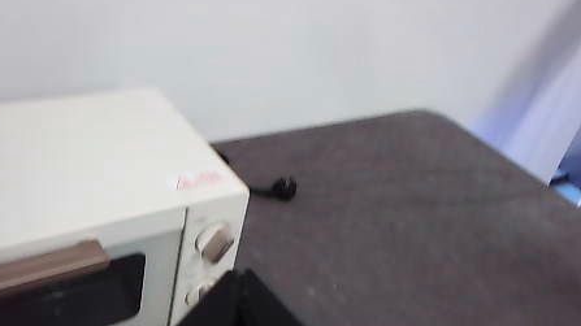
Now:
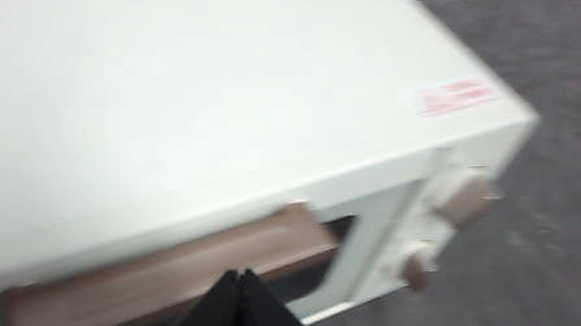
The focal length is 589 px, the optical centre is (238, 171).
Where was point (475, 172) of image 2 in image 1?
[220, 225]
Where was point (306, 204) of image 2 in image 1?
[98, 241]
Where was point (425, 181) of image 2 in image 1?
[186, 231]
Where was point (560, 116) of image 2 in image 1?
[362, 209]
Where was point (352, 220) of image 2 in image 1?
[142, 257]
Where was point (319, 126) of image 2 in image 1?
[109, 197]
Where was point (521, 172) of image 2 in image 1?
[326, 248]
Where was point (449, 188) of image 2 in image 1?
[206, 236]
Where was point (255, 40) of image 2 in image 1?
[82, 154]
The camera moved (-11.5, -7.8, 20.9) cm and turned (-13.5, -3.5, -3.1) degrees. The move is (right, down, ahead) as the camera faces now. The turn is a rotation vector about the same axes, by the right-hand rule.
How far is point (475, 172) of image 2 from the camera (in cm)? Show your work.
In image 1: (220, 225)
Lens distortion: small
Without the rotation = (220, 225) rotated by (13.5, 3.5, 3.1) degrees = (257, 85)
Disparity in x = 257 − 475 = -218 px
Pixels from centre = 257 − 238 = 19 px
Depth = (focal length × move right − pixels from centre × move ahead) ÷ disparity = (589 × (-11.5) − 19 × 20.9) ÷ (-218) = (-6773.5 − 397.1) ÷ (-218) = -7170.6 ÷ (-218) = 32.9 cm
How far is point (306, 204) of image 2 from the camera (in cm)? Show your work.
In image 1: (98, 241)
Lens distortion: small
Without the rotation = (98, 241) rotated by (13.5, 3.5, 3.1) degrees = (136, 95)
Disparity in x = 136 − 306 = -170 px
Pixels from centre = 136 − 238 = -102 px
Depth = (focal length × move right − pixels from centre × move ahead) ÷ disparity = (589 × (-11.5) − (-102) × 20.9) ÷ (-170) = (-6773.5 − (-2131.8)) ÷ (-170) = -4641.7 ÷ (-170) = 27.3 cm
